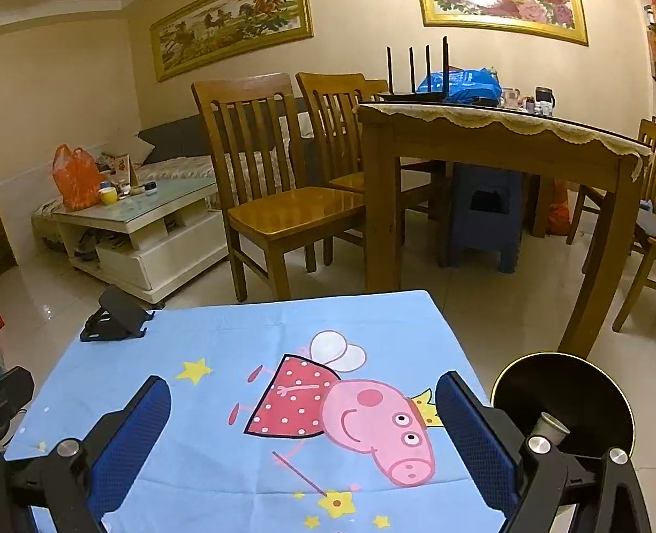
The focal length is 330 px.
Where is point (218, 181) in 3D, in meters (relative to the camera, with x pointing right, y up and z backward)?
(-0.398, 0.316, -1.135)

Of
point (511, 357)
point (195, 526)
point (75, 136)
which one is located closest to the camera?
point (195, 526)

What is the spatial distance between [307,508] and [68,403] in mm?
368

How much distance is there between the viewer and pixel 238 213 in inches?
43.58

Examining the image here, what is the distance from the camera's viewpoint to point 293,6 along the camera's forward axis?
199.4cm

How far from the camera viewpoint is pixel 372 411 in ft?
1.107

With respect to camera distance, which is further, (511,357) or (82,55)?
(82,55)

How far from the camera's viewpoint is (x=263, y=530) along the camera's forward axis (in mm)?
212

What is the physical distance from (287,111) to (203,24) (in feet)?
7.268

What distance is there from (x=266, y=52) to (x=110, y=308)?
261.4cm

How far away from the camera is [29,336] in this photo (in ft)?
3.940

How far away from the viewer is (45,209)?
1.947 meters

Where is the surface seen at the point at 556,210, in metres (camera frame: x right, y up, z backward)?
(1.513, 0.387, -1.767)

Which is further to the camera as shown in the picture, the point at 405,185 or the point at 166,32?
the point at 166,32

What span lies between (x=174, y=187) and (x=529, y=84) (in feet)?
7.577

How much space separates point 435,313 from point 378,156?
54.0 cm

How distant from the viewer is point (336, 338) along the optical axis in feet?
1.469

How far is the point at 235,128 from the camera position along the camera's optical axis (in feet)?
3.802

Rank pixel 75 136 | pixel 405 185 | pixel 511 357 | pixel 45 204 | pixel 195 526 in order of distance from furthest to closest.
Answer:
pixel 75 136
pixel 45 204
pixel 405 185
pixel 511 357
pixel 195 526

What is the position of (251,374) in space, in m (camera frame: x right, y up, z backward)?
(-0.097, -0.138, -0.396)

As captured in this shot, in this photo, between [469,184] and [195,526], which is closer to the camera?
[195,526]

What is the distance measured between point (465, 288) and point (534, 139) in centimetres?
85.2

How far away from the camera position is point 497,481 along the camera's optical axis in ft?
0.207
